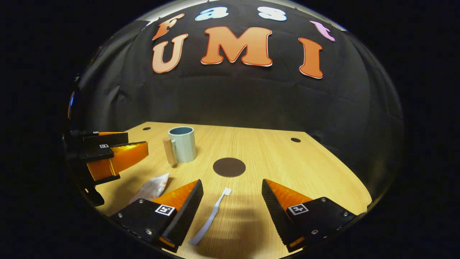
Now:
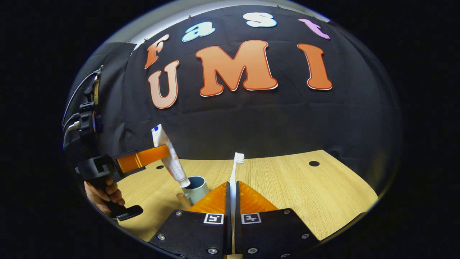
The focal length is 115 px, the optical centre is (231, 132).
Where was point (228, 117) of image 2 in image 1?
[222, 85]
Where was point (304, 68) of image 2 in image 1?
[300, 56]
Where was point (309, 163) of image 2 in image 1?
[291, 139]
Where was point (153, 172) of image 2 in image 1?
[139, 133]
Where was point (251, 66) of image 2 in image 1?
[252, 46]
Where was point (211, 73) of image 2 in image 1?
[215, 46]
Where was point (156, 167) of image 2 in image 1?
[143, 129]
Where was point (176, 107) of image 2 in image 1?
[175, 72]
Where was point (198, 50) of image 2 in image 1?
[208, 28]
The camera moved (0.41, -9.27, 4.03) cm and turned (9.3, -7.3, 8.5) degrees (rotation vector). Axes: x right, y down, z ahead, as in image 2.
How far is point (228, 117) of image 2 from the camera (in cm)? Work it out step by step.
Same point in image 1: (222, 85)
Lens distortion: too large to triangulate
Depth ≈ 52.0 cm
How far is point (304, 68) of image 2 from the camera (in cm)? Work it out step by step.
Same point in image 1: (300, 56)
Lens distortion: too large to triangulate
Depth ≈ 35.2 cm
